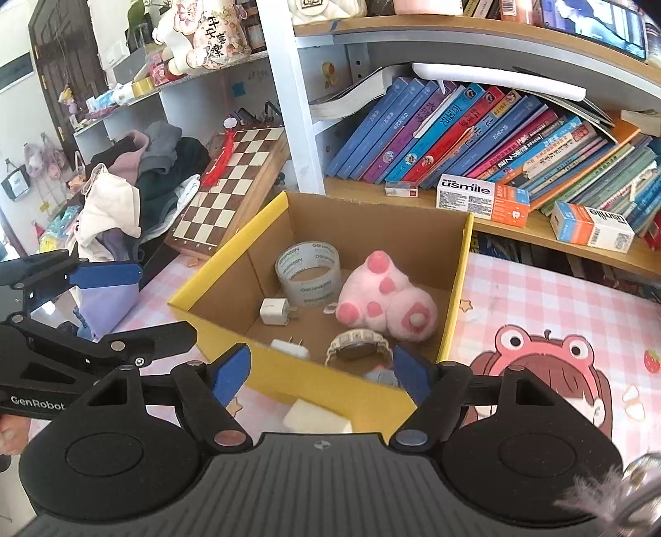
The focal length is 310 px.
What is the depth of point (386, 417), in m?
0.20
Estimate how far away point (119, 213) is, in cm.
44.1
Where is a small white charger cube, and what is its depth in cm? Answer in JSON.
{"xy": [274, 310], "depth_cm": 36.2}
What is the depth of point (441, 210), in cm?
30.8
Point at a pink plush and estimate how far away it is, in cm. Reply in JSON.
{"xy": [383, 302], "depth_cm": 30.0}
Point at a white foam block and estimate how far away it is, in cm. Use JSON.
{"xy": [316, 417], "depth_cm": 24.3}
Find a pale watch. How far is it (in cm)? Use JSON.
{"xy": [357, 349], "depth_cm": 29.9}
